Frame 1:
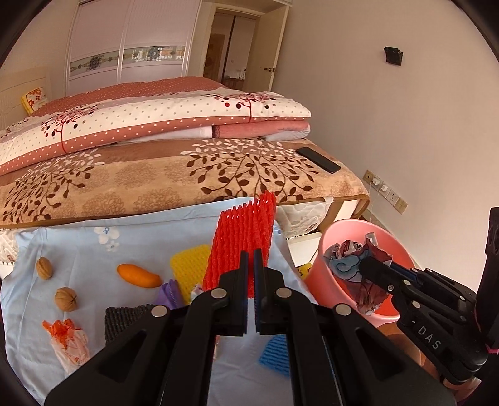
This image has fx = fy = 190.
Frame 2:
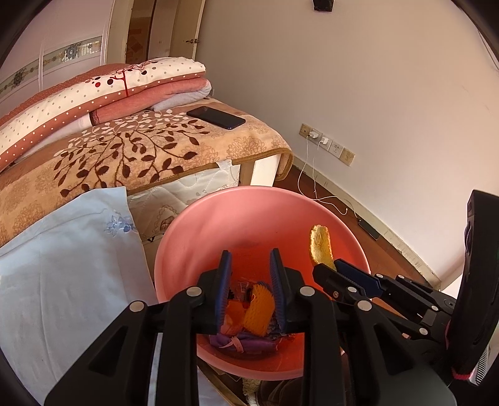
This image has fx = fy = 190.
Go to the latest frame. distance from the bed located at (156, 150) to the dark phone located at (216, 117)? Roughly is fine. Just about 20 centimetres.
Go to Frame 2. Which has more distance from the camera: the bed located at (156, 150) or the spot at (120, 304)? My answer is the bed located at (156, 150).
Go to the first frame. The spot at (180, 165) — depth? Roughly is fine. It's 43 centimetres away.
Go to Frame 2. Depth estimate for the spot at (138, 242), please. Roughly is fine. Around 21 centimetres.
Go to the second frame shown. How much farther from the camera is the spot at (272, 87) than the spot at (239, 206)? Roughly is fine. The spot at (272, 87) sits 104 centimetres further back.
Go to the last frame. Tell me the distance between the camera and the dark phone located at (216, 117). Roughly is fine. Around 45 centimetres.
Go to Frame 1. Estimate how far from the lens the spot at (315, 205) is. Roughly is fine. Somewhere near 54 centimetres.
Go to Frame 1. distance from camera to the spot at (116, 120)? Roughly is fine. Looks like 41 centimetres.
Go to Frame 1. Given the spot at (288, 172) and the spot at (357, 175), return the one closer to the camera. The spot at (288, 172) is the nearer one.
